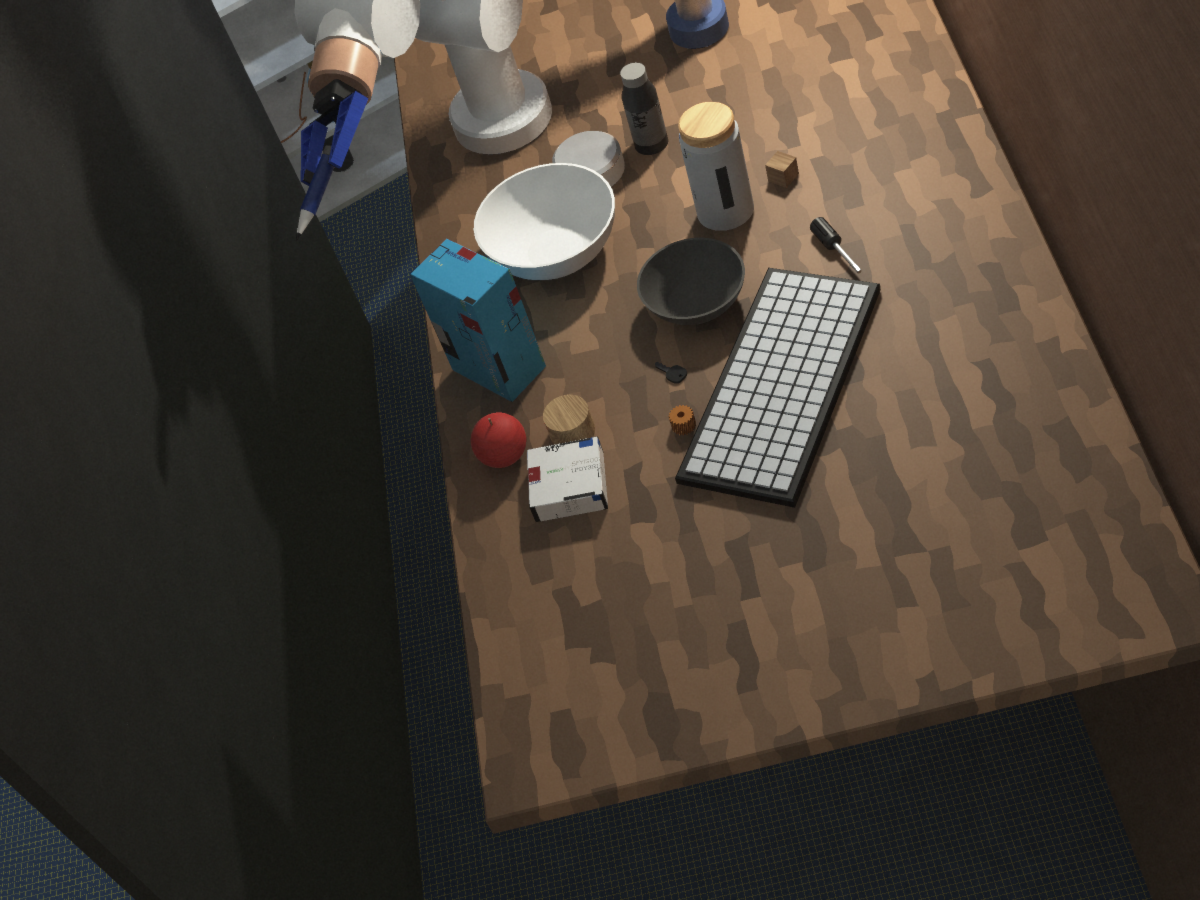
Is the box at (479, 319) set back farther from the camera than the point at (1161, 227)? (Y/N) Y
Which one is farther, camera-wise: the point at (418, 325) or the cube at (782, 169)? the point at (418, 325)
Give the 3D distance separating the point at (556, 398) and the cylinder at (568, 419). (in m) approximately 0.03 m
